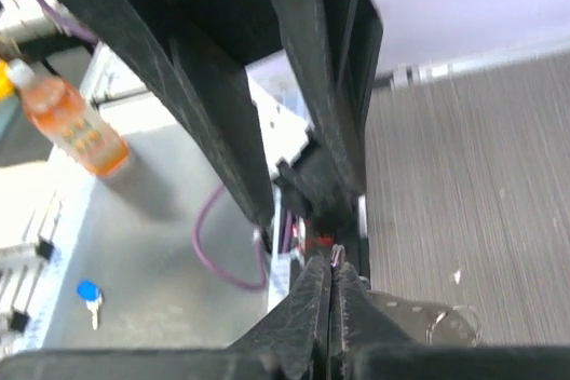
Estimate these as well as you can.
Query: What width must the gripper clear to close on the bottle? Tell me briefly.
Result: Maybe 76mm.
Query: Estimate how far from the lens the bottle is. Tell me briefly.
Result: Maybe 670mm.
